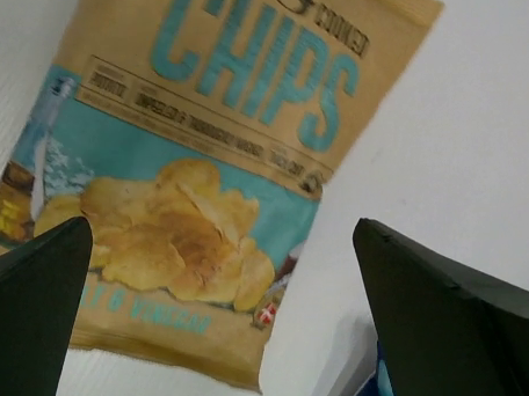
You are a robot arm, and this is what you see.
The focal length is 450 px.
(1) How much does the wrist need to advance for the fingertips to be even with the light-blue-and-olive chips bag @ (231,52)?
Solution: about 9.8 cm
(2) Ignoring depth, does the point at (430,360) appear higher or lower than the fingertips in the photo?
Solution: lower
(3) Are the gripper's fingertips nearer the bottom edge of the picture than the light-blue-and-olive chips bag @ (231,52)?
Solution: yes
